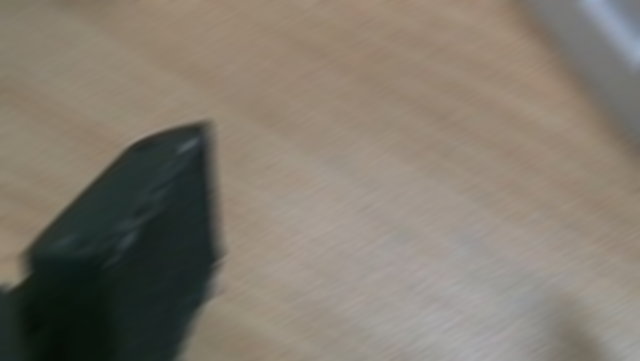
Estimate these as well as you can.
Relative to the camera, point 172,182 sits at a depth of 82 millimetres.
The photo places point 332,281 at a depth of 130 millimetres.
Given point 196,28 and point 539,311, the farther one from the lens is point 196,28.
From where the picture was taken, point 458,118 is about 145 millimetres away.
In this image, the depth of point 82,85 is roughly 156 millimetres.
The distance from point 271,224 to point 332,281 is 18 millimetres.
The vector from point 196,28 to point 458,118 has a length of 68 millimetres.
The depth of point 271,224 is 137 millimetres.
